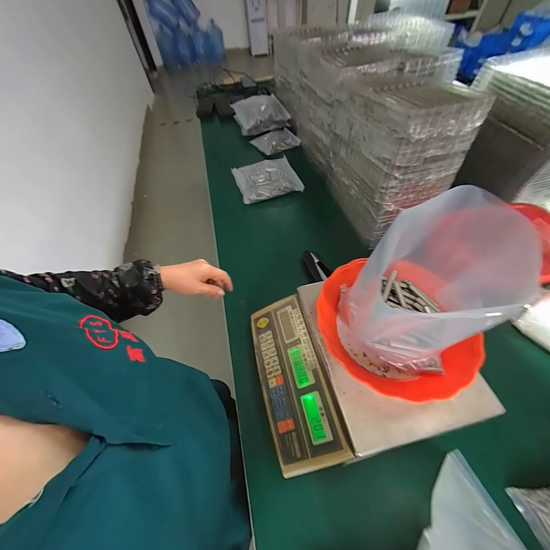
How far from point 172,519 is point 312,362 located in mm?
244

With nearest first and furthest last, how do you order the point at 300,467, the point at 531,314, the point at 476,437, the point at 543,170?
the point at 300,467 → the point at 476,437 → the point at 531,314 → the point at 543,170

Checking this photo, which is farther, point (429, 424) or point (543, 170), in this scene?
point (543, 170)

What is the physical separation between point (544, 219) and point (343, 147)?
0.517 meters

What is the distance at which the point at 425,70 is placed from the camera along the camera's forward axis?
0.631 m

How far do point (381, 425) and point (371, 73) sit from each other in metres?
0.751

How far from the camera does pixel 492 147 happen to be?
0.630 m

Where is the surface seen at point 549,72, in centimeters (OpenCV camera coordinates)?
(66.8, -49.3, 58.2)

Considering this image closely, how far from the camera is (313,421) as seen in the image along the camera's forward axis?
34.7 cm

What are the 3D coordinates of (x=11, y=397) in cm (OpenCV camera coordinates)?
(-14.2, 6.6, 13.0)

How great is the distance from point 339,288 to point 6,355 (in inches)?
14.55

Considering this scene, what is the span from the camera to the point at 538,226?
0.599 m

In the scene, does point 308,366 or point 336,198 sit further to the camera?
point 336,198

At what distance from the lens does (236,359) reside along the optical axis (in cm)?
48.7

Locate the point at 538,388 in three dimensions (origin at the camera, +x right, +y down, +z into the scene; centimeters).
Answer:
(45.6, 19.6, 41.5)

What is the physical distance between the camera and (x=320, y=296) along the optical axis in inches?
14.16

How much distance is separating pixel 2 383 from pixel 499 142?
95.2 cm

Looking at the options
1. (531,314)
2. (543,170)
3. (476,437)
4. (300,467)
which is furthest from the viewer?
(543,170)

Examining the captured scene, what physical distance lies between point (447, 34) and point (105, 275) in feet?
4.226

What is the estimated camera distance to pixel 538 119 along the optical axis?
0.516 metres

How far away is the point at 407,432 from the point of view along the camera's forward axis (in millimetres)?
298

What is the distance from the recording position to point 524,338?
0.471 meters
